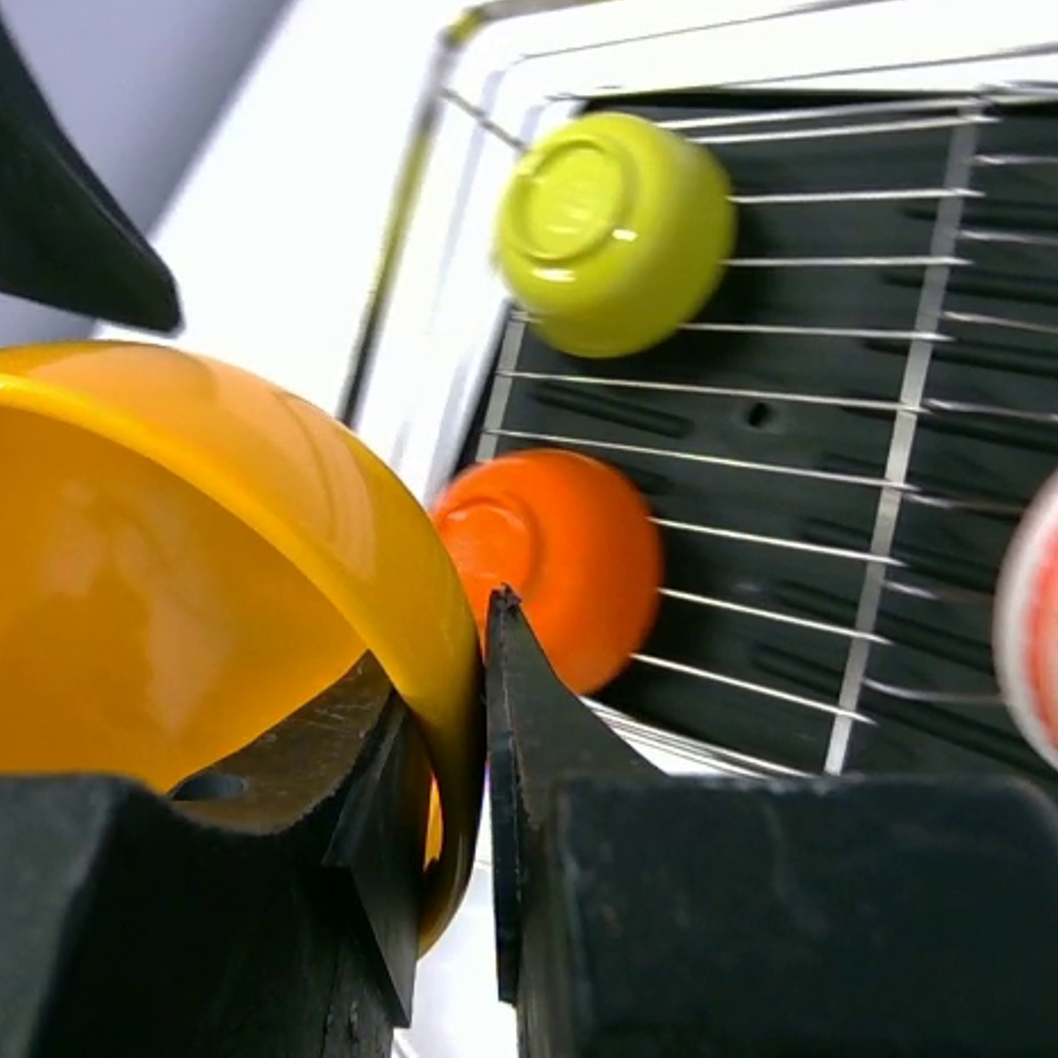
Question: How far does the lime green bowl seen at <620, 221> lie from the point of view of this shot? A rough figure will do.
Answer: 38 centimetres

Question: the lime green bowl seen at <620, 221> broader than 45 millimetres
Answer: yes

